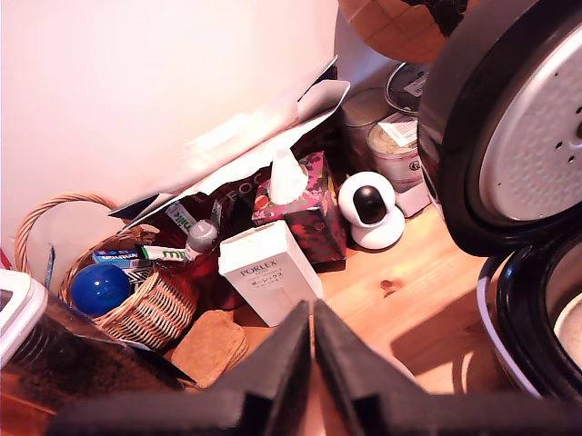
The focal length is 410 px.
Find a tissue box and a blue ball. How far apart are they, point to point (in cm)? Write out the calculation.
Tissue box: pixel (312, 217), depth ≈ 52.1 cm
Blue ball: pixel (100, 288), depth ≈ 56.7 cm
Difference in the image plane ≈ 30.4 cm
Depth difference = 56.7 - 52.1 = 4.6 cm
Straight-line distance = sqrt(difference in the image plane^2 + depth difference^2) = sqrt(30.4^2 + 4.6^2) = 30.7 cm
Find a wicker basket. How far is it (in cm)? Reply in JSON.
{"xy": [152, 318], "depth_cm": 57.9}
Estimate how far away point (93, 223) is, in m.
0.782
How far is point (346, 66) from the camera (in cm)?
74.1
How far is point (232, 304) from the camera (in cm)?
65.8
